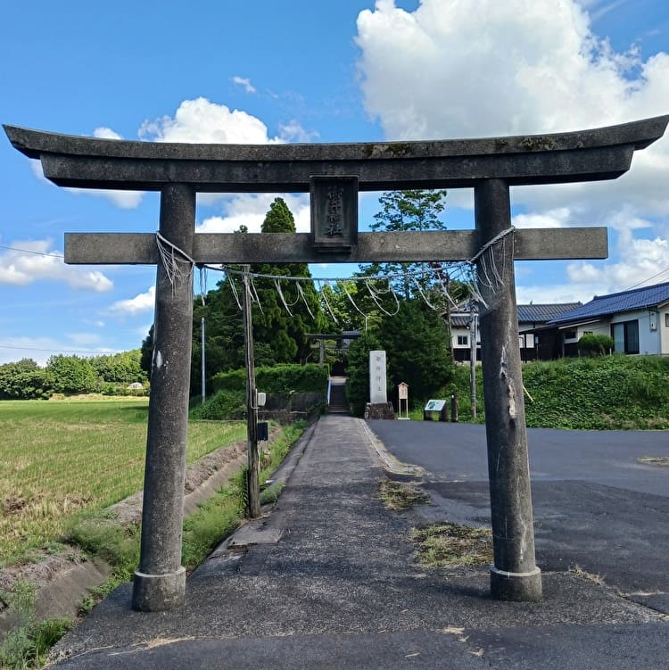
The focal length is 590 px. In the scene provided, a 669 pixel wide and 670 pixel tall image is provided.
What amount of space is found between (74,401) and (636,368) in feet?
167

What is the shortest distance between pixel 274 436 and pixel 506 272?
1827 cm

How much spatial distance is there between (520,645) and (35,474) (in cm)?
1111

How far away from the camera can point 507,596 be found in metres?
4.54

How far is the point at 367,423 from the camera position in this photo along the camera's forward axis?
26.0 m

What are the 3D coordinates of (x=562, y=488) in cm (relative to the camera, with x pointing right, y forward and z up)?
(391, 1005, -263)

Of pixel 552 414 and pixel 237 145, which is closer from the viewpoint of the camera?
pixel 237 145

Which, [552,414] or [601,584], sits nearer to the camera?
[601,584]

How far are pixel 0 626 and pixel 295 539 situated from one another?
11.4 feet

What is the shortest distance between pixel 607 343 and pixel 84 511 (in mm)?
28463

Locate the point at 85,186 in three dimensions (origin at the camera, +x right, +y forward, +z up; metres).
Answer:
(-2.15, 5.04, 1.28)

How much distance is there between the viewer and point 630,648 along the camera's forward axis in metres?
3.65

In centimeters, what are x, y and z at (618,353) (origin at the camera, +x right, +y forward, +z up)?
(1401, 2886, -92)

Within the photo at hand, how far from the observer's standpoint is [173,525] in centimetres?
469

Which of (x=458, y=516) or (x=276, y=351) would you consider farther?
(x=276, y=351)

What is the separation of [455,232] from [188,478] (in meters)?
7.66

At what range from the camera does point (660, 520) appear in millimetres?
7578

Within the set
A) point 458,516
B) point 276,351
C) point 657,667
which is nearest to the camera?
point 657,667

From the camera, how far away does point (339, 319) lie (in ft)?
20.3

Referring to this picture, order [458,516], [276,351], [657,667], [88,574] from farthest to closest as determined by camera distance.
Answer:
1. [276,351]
2. [458,516]
3. [88,574]
4. [657,667]

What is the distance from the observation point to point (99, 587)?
5.66 metres

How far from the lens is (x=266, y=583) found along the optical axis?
5.26 meters

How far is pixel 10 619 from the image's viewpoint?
13.9ft
